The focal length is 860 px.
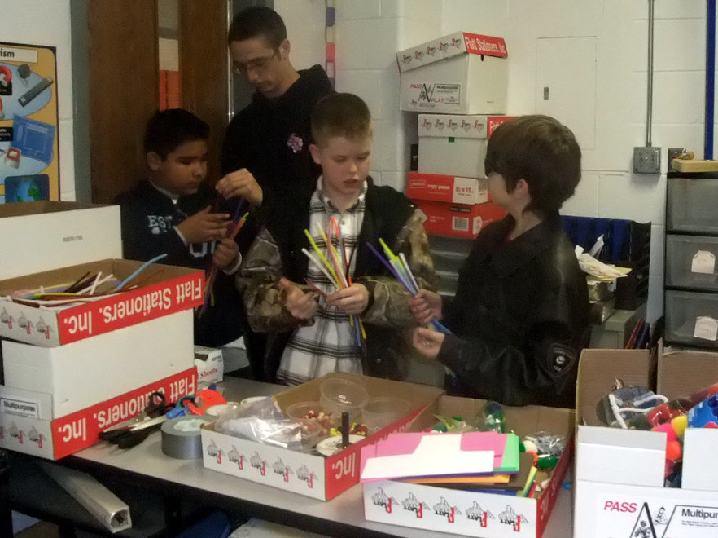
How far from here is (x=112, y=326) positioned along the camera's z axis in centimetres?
171

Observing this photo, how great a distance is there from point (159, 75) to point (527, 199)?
1523mm

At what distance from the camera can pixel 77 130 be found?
2.39 m

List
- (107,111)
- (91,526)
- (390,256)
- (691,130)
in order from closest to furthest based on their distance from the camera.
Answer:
(91,526) < (390,256) < (107,111) < (691,130)

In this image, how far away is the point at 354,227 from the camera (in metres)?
2.17

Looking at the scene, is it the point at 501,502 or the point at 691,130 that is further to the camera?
the point at 691,130

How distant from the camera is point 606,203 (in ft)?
11.6

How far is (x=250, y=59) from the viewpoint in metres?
2.55

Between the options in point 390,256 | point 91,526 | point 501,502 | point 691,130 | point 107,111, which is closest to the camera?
point 501,502

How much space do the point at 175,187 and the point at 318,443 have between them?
3.90 ft

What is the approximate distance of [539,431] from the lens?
1.65 metres

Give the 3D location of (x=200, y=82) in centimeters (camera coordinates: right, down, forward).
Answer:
(-57, -67, 309)

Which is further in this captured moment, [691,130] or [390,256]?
[691,130]

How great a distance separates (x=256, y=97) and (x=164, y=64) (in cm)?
42

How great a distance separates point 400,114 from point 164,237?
1.44 metres

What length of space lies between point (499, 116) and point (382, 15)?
0.63 metres

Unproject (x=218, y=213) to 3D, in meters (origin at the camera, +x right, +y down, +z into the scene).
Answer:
(-0.40, -0.16, 2.43)

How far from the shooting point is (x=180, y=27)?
9.89ft

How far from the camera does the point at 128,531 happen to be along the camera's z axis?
1578mm

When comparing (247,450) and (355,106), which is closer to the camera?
(247,450)

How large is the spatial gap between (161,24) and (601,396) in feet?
6.77

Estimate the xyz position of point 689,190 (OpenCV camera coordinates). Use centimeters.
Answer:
(119, -28, 310)

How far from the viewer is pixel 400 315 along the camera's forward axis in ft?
6.83
